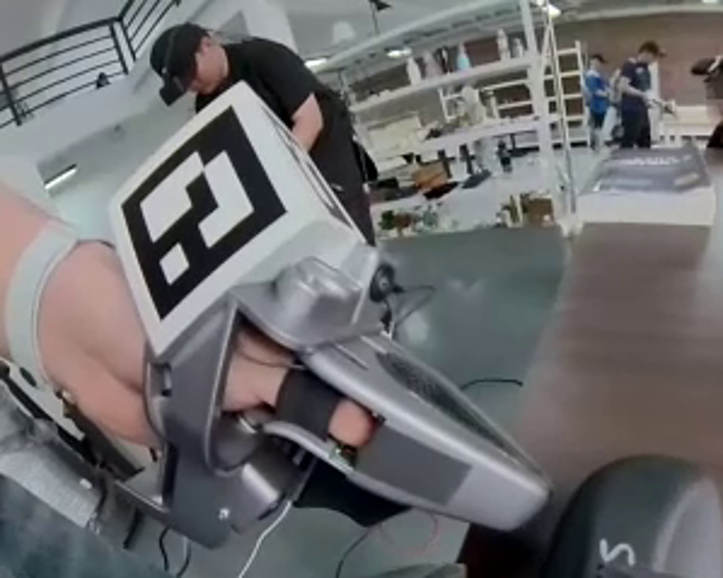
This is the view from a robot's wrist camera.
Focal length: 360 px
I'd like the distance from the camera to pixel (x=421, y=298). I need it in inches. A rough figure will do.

approx. 89 in

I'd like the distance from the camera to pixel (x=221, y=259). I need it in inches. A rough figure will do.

approx. 6 in

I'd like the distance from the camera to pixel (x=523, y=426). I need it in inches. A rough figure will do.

approx. 8 in

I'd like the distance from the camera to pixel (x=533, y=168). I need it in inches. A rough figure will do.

approx. 115 in

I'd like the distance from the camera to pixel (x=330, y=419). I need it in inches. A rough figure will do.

approx. 5 in

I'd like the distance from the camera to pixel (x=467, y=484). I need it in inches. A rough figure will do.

approx. 4 in

